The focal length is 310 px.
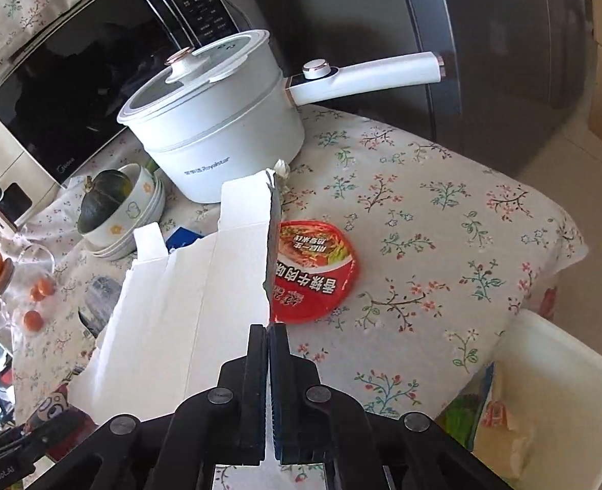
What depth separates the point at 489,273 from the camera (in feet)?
0.800

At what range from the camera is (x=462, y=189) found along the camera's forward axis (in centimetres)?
30.9

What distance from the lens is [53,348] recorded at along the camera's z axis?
1.244 feet

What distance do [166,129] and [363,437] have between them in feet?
1.162

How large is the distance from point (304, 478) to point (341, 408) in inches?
7.21

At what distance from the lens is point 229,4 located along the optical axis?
17.41 inches

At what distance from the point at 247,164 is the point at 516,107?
0.531m

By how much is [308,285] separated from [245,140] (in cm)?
18.7

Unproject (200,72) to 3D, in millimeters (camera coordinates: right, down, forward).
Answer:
(-117, -212, 326)

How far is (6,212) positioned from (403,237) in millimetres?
755

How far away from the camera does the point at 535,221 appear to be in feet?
0.825

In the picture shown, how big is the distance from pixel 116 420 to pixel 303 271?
0.248 meters

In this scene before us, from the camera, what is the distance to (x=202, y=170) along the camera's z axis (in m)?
0.368

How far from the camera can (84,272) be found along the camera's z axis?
0.467m

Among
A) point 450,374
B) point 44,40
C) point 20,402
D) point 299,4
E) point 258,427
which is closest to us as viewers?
point 258,427

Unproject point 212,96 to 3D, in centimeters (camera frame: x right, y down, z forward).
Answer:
(-9.1, -16.0, 29.9)

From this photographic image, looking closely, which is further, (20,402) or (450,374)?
(20,402)

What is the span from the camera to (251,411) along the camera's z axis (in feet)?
0.241

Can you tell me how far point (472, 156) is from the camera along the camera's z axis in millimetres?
477

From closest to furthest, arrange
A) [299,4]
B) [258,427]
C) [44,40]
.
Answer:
[258,427], [44,40], [299,4]

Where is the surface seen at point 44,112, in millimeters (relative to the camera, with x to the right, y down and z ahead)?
(-431, -236, 368)

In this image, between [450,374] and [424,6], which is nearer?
[450,374]

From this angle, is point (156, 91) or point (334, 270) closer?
point (334, 270)
